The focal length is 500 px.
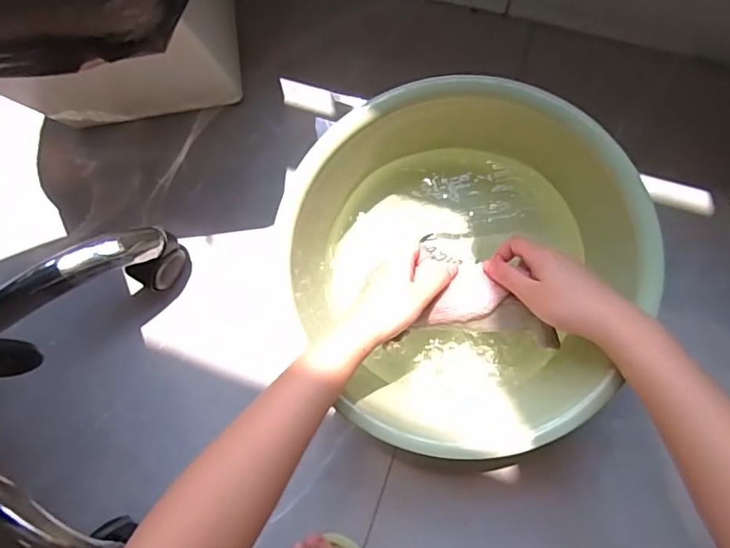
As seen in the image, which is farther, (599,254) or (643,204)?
(599,254)

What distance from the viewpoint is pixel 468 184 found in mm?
504

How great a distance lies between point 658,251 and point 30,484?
26.97 inches

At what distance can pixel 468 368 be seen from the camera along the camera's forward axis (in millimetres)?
534

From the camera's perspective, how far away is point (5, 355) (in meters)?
0.329

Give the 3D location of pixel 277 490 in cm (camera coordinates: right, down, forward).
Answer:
(-5.8, 14.2, 32.8)

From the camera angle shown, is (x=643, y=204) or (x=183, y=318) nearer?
(x=643, y=204)

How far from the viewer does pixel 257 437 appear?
315 mm

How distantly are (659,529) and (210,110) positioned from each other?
0.634 metres

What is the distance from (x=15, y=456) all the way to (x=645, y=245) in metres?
0.682

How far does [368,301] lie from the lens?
16.07 inches

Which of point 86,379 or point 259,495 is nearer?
point 259,495

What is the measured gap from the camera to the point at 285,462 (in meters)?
0.332

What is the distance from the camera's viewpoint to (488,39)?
55.8 centimetres

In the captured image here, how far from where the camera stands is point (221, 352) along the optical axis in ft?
1.877

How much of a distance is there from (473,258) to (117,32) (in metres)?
0.372

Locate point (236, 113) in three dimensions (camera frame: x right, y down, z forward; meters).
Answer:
(-0.148, -0.184, 0.571)

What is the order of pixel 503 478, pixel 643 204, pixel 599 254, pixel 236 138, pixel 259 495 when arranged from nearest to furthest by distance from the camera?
pixel 259 495 → pixel 643 204 → pixel 599 254 → pixel 503 478 → pixel 236 138

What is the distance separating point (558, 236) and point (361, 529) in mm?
364

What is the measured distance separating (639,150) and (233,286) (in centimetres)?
46.6

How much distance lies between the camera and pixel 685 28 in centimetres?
52.1

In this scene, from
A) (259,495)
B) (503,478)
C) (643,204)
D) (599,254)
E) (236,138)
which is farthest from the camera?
(236,138)

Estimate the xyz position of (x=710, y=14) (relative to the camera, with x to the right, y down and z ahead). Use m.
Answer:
(0.330, -0.249, 0.498)
